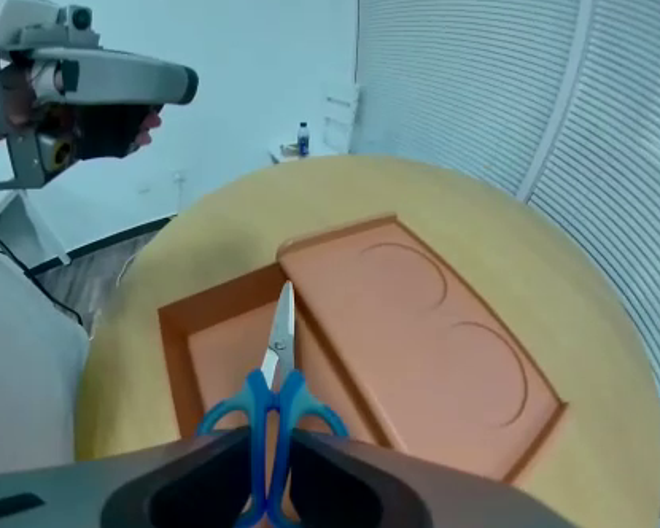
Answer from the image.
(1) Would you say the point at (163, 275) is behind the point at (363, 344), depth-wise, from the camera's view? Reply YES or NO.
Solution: YES
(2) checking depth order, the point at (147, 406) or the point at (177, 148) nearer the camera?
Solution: the point at (147, 406)
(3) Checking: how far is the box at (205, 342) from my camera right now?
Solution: 21.8 cm
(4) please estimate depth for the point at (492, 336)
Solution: 18.2 cm
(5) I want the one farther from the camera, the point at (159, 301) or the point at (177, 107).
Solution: the point at (177, 107)
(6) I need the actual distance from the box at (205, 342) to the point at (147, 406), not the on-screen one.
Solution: 9.1 cm
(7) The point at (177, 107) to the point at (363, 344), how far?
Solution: 177.3 cm
